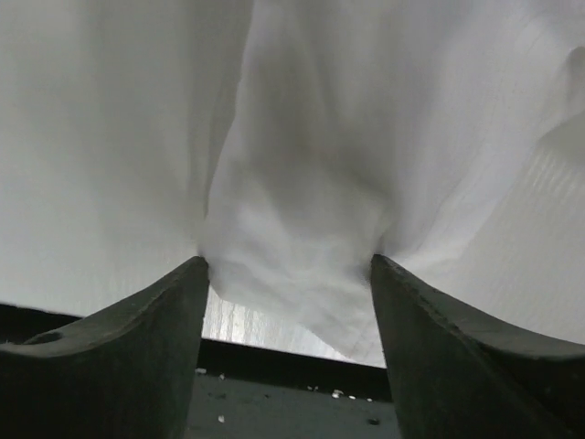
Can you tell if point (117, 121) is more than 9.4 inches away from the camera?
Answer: no
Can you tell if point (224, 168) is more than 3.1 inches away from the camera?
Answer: yes
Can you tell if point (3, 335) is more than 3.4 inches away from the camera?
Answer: yes
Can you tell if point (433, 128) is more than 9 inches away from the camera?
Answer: no
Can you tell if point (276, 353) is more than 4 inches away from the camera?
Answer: yes
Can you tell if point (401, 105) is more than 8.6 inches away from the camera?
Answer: no
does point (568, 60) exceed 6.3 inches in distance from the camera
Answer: no
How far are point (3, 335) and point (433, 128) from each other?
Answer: I get 8.0 inches.
